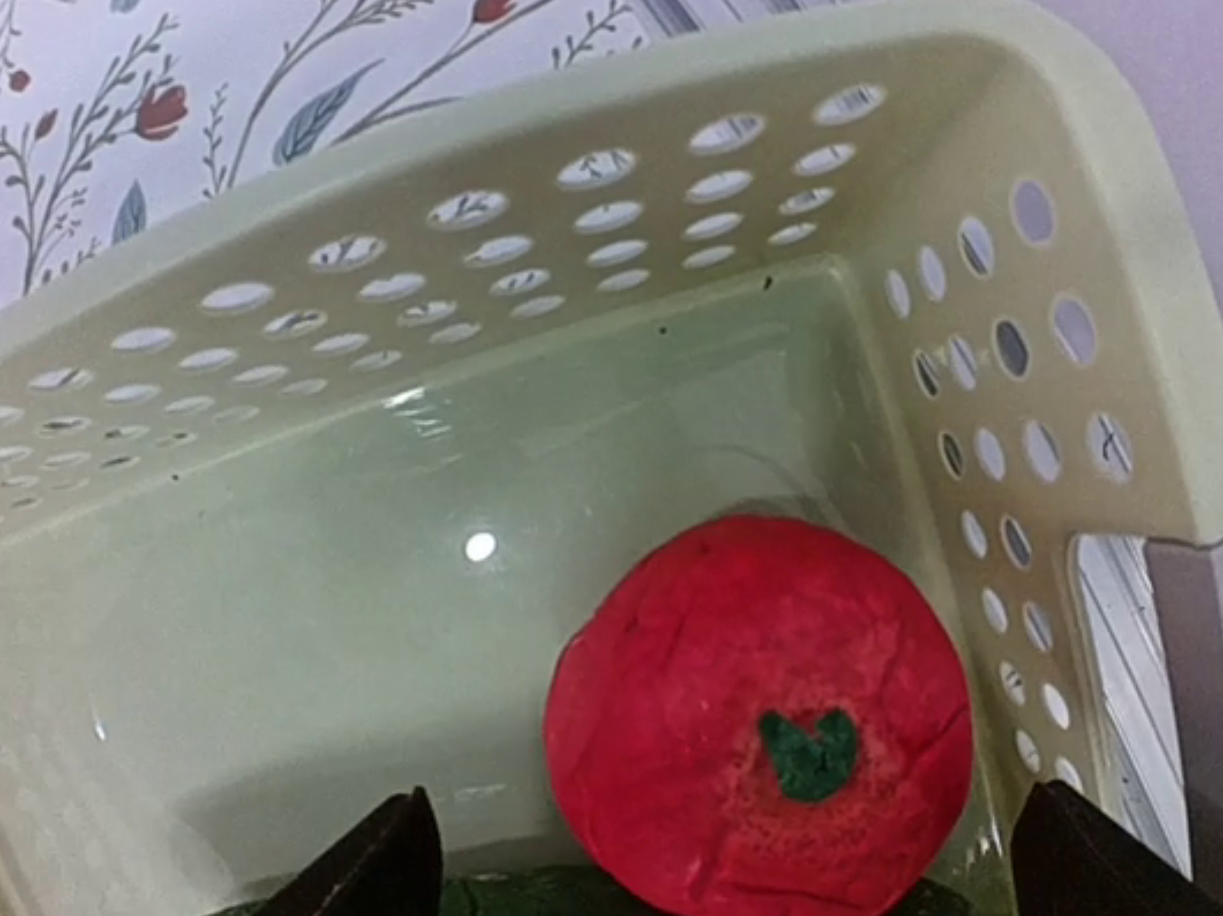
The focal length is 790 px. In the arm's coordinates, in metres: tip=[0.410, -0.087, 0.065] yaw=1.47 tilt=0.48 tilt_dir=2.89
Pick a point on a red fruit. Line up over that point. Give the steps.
Red fruit: at (755, 721)
Spot straight below the gripper: (726, 836)
Offset right in the picture ≈ 0.003 m
Offset up in the picture ≈ 0.019 m
Picture right, in the arm's axes = (cos(yaw), sin(yaw)) = (cos(1.47), sin(1.47)) = (0.101, 0.995)
Picture up, in the arm's axes = (-sin(yaw), cos(yaw)) = (-0.995, 0.101)
Move = offset right × picture right + offset up × picture up = 0.003 × (0.101, 0.995) + 0.019 × (-0.995, 0.101) = (-0.019, 0.005) m
New position = tip + move = (0.410, -0.087) + (-0.019, 0.005) = (0.391, -0.082) m
Distance to move = √((-0.019)² + 0.005²) = 0.01965 m
Already lined up (within 0.02 m)? 0.01965 < 0.02, so yes
